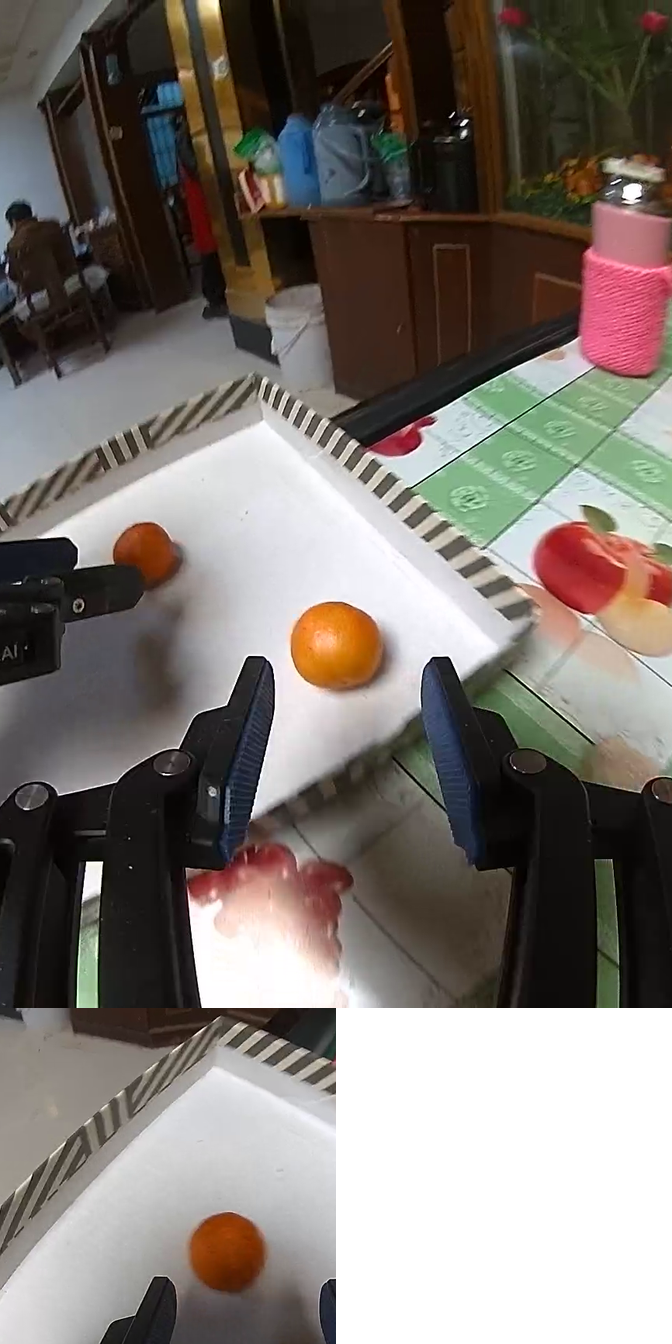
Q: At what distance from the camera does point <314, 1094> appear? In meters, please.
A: 0.200 metres
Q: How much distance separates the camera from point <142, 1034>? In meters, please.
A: 1.486 metres
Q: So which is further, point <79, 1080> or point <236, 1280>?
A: point <79, 1080>
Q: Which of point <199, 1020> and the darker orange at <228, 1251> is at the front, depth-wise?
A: the darker orange at <228, 1251>
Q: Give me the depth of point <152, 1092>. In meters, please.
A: 0.188 metres
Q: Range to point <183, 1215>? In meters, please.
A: 0.173 metres
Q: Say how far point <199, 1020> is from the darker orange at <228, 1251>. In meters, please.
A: 1.518 metres
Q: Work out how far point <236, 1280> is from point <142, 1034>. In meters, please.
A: 1.486 metres
